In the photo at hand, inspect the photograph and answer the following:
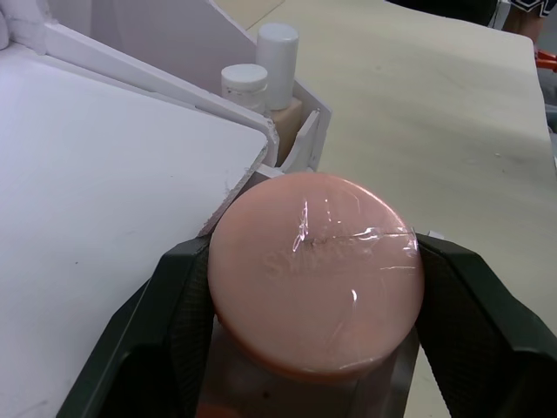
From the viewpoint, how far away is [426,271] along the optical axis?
0.089 meters

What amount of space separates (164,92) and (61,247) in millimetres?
71

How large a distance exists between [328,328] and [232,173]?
5.5cm

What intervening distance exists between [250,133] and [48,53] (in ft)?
0.309

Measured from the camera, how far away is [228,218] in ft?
0.309

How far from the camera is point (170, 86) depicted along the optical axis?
5.08 inches

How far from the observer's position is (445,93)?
15.83 inches

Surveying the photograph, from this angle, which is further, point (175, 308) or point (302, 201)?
point (302, 201)

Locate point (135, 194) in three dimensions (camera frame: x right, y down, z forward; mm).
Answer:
(-42, -4, 99)

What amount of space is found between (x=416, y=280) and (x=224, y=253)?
49 mm

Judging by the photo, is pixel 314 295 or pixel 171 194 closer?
pixel 314 295

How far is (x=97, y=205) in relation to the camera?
0.096 m

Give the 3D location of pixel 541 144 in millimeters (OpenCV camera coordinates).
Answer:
(269, -65, 345)

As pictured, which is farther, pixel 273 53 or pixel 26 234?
pixel 273 53

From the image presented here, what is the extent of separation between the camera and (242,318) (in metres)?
0.077

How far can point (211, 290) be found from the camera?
0.085m

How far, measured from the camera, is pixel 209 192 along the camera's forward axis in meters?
0.100

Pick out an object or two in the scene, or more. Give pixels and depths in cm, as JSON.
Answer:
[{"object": "round pink makeup sponge", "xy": [315, 271], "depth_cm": 8.3}]
